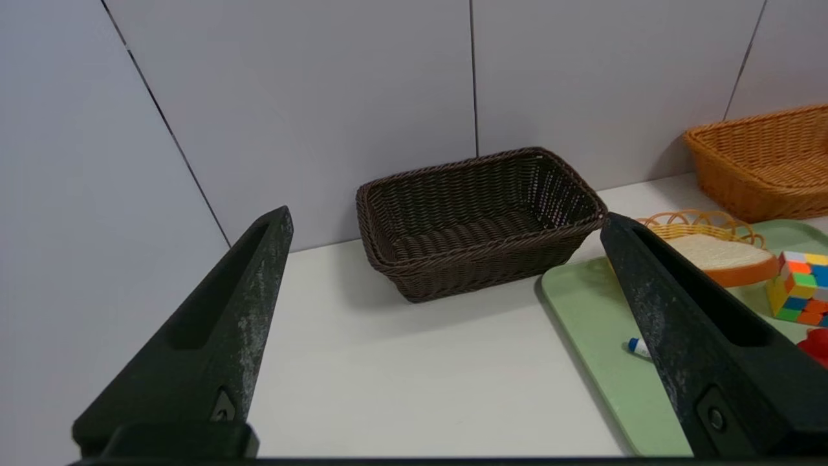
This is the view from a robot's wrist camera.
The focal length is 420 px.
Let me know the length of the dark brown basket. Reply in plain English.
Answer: From one end to the other, the dark brown basket is roughly 29.1cm.
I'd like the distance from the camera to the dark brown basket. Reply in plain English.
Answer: The camera's distance to the dark brown basket comes out to 65.9cm.
